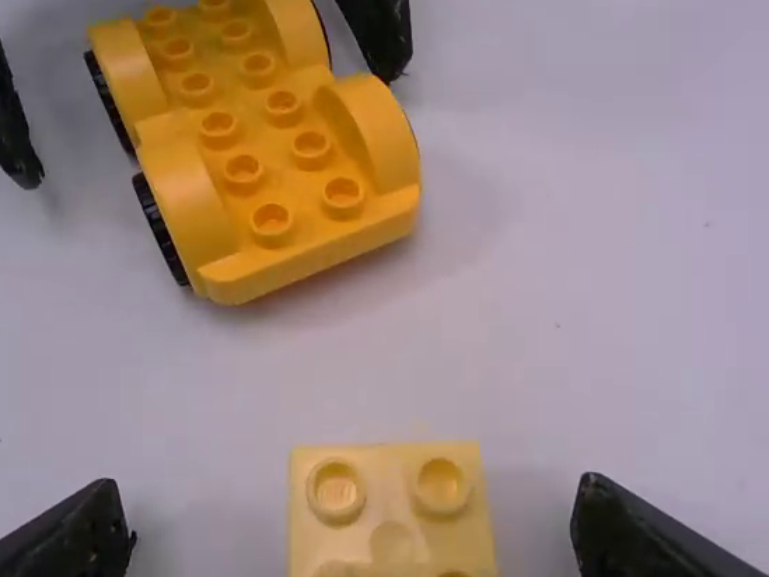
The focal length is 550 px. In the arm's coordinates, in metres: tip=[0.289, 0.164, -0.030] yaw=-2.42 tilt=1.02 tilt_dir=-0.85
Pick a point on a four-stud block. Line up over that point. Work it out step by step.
Four-stud block: at (398, 553)
Going straight down, the gripper lands at: (350, 507)
Error right in the image ~ 0.007 m
Error up in the image ~ -0.009 m
Image right, in the arm's axes = (cos(yaw), sin(yaw)) = (cos(-2.42), sin(-2.42)) = (-0.751, -0.661)
Image up, in the arm's axes = (-sin(yaw), cos(yaw)) = (0.661, -0.751)
Move = error right * image right + error up * image up = 0.007 * (-0.751, -0.661) + (-0.009) * (0.661, -0.751) = (-0.011, 0.002) m
New position = tip + move = (0.289, 0.164) + (-0.011, 0.002) = (0.278, 0.166) m
Length of the move = sqrt((-0.011)**2 + 0.002**2) = 0.011 m
Lined up before moving (within 0.02 m)? 0.011 < 0.02, so yes
